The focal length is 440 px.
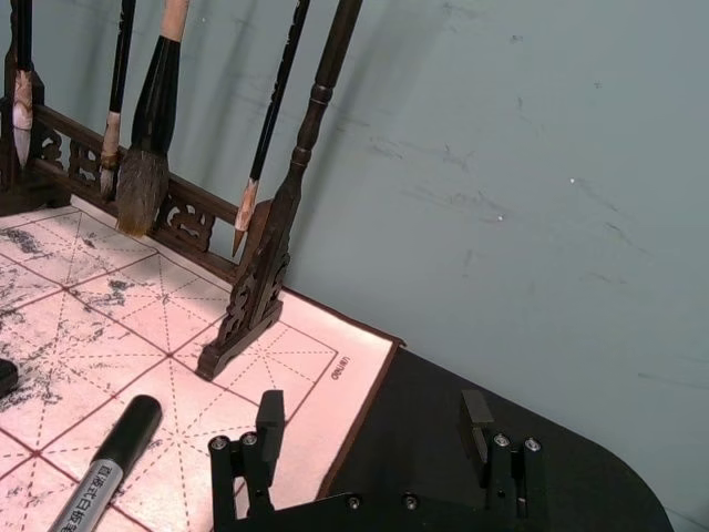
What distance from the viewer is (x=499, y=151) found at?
1.182 feet

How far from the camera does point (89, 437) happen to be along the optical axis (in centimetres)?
24.3

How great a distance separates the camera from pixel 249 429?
11.15 inches

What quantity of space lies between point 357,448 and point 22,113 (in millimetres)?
356

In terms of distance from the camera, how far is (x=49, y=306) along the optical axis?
0.313 meters

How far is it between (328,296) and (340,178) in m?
0.120

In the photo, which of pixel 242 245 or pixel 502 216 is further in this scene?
pixel 242 245

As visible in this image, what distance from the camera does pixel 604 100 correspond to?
32.8cm

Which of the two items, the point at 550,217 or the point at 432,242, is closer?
the point at 550,217

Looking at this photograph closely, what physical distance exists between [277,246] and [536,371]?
0.277 meters

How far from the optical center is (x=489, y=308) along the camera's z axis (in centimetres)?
40.6

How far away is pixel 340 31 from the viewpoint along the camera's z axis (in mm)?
249

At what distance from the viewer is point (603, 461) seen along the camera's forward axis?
379 mm

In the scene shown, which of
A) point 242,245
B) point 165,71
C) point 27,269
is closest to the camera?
point 165,71

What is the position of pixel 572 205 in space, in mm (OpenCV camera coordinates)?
(182, -50, 358)

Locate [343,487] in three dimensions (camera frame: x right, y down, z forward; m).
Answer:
(-0.005, 0.137, 0.269)

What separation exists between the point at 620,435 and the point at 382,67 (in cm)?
40.4

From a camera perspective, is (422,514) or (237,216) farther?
(237,216)

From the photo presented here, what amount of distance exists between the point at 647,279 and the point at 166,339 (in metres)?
0.390

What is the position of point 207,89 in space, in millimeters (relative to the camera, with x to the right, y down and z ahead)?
(-137, -168, 412)

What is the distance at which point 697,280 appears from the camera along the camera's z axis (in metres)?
0.350

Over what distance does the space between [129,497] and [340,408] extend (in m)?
0.150

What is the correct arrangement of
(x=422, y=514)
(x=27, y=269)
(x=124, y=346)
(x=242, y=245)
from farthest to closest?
(x=242, y=245) > (x=27, y=269) > (x=124, y=346) > (x=422, y=514)
